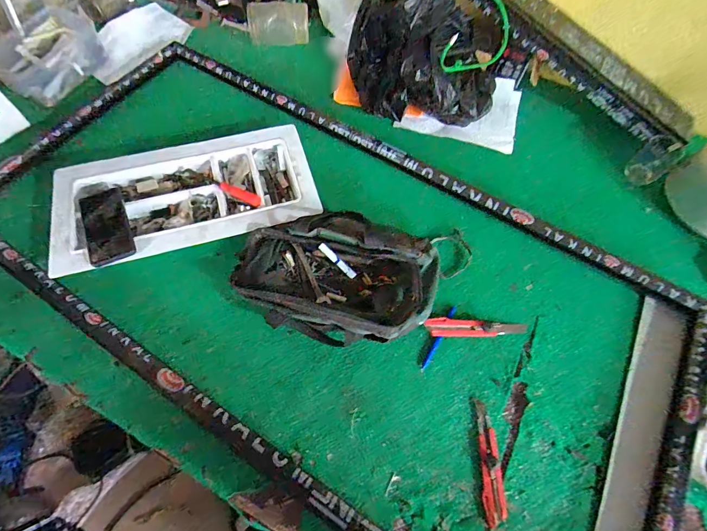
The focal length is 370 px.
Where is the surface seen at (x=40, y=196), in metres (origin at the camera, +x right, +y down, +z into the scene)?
(-0.652, -0.143, 0.771)

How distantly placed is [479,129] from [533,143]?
27.6cm

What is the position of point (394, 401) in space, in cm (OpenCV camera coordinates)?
(7.0, 23.0, 62.8)

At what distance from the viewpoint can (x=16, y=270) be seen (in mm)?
687

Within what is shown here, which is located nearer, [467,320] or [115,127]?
[467,320]

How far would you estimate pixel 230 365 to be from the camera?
0.646 meters

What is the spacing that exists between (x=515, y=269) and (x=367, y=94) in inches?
21.06

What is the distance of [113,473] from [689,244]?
1585mm

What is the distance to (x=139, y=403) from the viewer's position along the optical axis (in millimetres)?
607

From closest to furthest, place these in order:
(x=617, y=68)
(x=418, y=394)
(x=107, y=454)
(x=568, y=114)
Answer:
(x=418, y=394)
(x=617, y=68)
(x=568, y=114)
(x=107, y=454)

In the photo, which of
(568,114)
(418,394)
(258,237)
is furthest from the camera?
(568,114)

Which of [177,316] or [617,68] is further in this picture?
[617,68]

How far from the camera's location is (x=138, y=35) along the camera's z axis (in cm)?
99.4

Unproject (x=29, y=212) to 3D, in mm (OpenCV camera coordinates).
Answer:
(-658, -109, 753)

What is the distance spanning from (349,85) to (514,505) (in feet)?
3.028

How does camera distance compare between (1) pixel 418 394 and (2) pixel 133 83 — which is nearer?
(1) pixel 418 394

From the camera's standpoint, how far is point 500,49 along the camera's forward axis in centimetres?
88.7

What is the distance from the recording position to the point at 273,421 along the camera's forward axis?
0.608 metres

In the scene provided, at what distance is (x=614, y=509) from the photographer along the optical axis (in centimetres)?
56.1

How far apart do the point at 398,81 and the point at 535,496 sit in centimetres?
83.4

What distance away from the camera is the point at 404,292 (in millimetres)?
639

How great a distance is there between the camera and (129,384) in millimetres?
614

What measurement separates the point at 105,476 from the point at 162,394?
758 millimetres
